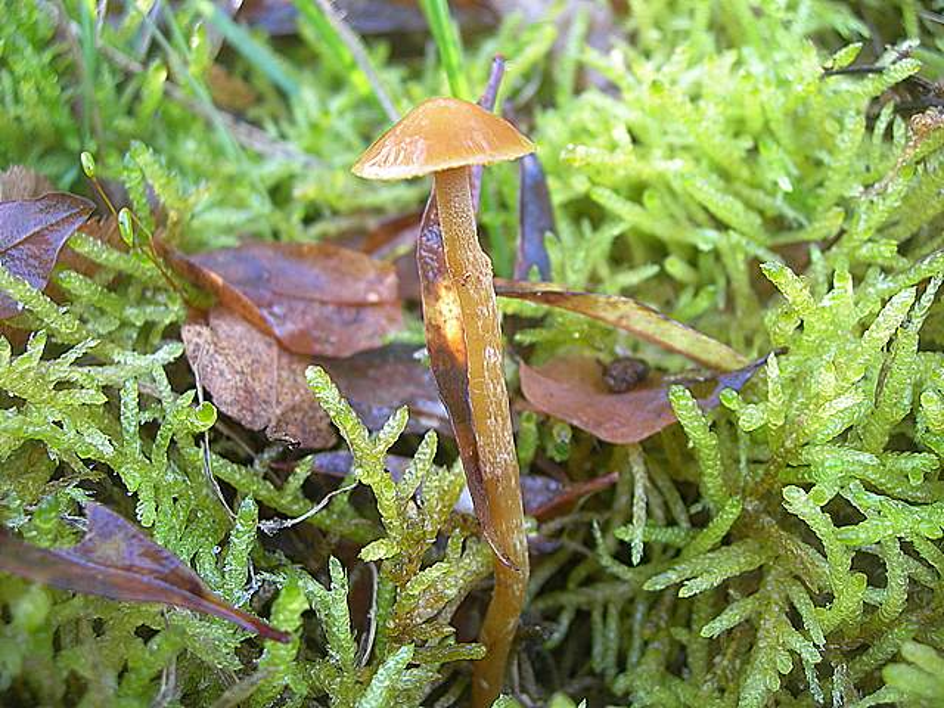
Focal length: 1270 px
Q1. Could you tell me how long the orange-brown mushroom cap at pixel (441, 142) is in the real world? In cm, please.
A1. Best guess, 1.8 cm.

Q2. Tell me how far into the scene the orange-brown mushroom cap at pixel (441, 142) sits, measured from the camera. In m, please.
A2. The camera is 0.138 m from the orange-brown mushroom cap at pixel (441, 142).

